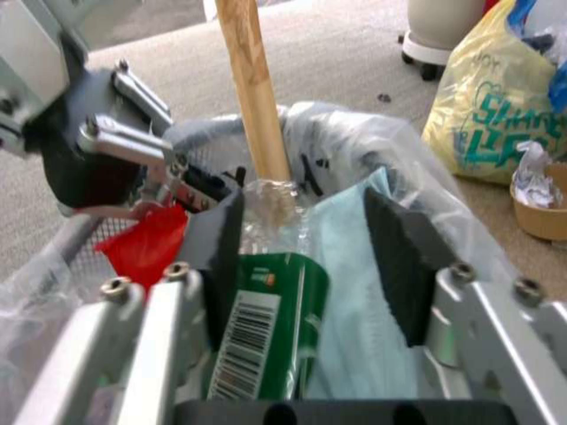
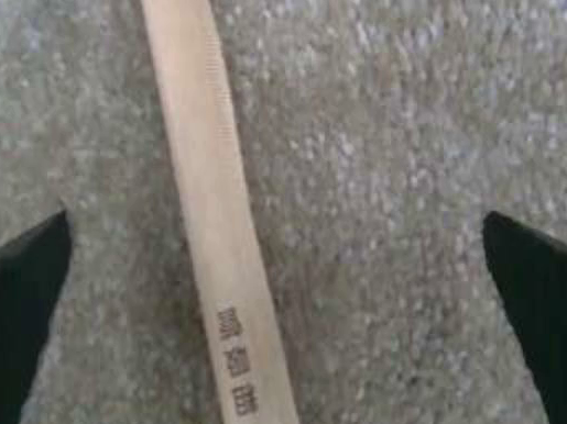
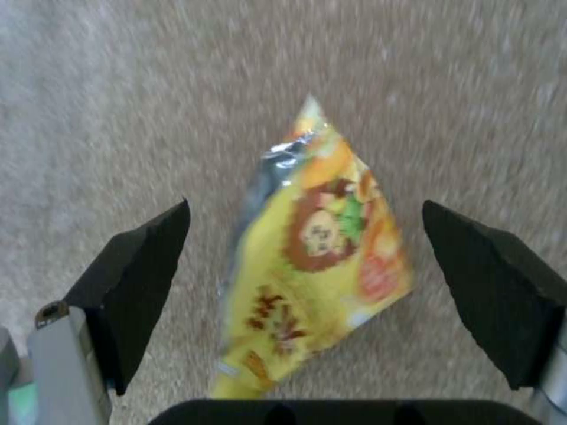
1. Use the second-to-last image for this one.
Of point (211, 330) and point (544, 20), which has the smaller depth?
Point (211, 330) sits closer.
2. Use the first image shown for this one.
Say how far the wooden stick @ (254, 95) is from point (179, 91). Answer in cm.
Close to 122.1 cm.
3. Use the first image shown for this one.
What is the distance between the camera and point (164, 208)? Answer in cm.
Roughly 15.5 cm.
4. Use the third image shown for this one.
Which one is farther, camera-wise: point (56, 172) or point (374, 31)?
Looks like point (56, 172).
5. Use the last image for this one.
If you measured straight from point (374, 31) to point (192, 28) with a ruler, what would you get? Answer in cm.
Roughly 14.0 cm in a straight line.
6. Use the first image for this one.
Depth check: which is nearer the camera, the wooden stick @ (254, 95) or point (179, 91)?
The wooden stick @ (254, 95) is in front.
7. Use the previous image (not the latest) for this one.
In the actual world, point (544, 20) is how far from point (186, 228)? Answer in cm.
My estimate is 10.6 cm.
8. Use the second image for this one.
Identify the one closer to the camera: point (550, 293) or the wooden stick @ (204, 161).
It looks like point (550, 293) is nearer.
